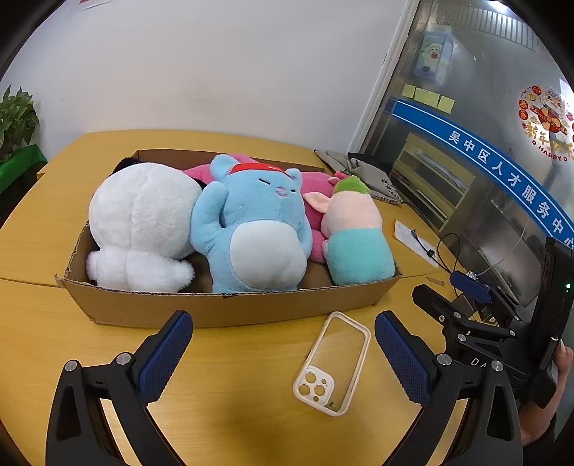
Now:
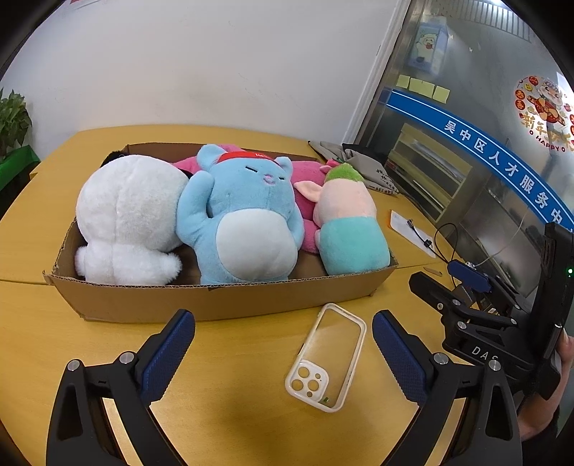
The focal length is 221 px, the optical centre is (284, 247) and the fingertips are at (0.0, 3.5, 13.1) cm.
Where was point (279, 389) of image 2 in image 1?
[287, 394]
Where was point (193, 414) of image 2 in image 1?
[200, 416]
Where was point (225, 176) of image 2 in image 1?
[239, 188]
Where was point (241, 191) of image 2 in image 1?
[254, 203]
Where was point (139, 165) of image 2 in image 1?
[153, 173]
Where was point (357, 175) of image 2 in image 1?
[364, 188]
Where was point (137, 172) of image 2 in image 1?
[152, 180]
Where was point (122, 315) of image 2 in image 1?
[133, 320]
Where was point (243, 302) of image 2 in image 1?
[255, 309]
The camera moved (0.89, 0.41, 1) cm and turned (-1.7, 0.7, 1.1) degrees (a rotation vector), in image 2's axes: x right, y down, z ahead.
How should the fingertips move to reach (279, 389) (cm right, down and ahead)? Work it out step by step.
Match in image 1: (287, 394)
Lens distortion: too large to triangulate
Depth by eye ≈ 21.1 cm
Right of the camera ≈ -0.5 cm
Down from the camera ≈ 16.0 cm
From the fingertips = (right, down, depth) - fingertips = (-0.5, 16.0, 21.1) - (0.0, 3.5, 13.1) = (-0.5, 12.5, 8.0) cm
Between the fingers? no
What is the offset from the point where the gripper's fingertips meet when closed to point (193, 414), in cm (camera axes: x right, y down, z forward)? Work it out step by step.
Match in image 1: (200, 416)
Lens distortion: too large to triangulate
Depth by eye ≈ 16.2 cm
Right of the camera ≈ -9.2 cm
Down from the camera ≈ 17.0 cm
From the fingertips = (right, down, depth) - fingertips = (-9.2, 17.0, 16.2) - (0.0, 3.5, 13.1) = (-9.2, 13.5, 3.1) cm
Between the fingers? no
